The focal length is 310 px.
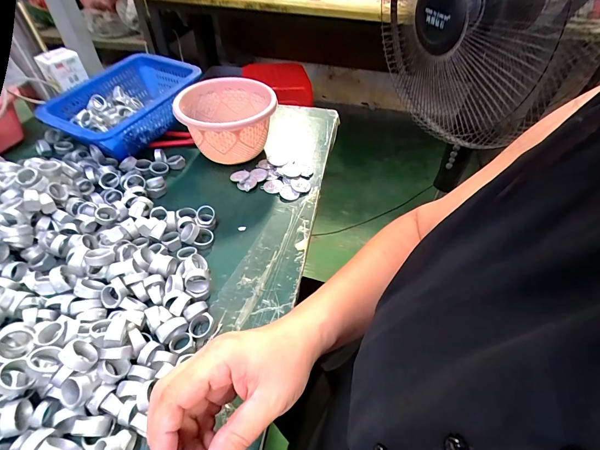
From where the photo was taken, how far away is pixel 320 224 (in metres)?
1.346

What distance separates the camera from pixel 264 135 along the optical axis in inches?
18.84

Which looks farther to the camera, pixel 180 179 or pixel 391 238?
pixel 180 179

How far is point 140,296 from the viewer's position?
32.8 centimetres

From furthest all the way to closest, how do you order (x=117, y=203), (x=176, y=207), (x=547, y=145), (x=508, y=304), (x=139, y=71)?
(x=139, y=71) > (x=176, y=207) > (x=117, y=203) > (x=547, y=145) > (x=508, y=304)

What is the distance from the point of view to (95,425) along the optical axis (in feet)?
0.787

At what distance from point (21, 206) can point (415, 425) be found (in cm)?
44.4

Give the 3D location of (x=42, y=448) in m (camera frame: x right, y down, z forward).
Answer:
(-0.184, 0.160, 0.224)

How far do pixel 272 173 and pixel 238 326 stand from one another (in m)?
0.244

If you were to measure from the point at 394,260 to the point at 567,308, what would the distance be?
172mm

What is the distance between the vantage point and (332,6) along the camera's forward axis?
1.066 metres

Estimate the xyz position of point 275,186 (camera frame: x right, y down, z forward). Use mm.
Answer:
(-37, -56, 464)

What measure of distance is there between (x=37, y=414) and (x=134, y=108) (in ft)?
1.374

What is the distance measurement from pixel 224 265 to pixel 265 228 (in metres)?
0.074

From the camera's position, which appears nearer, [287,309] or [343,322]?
[343,322]

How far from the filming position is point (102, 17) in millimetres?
1403

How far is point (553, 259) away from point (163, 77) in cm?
61.2

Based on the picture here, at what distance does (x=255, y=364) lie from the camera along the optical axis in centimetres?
20.7

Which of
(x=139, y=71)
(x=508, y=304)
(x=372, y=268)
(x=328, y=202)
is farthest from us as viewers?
(x=328, y=202)

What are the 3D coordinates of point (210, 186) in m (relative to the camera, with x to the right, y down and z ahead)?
(-0.132, -0.057, 0.464)

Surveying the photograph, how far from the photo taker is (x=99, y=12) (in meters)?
1.395

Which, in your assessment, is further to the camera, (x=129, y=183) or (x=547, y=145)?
(x=129, y=183)

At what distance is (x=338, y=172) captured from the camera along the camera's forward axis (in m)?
1.704
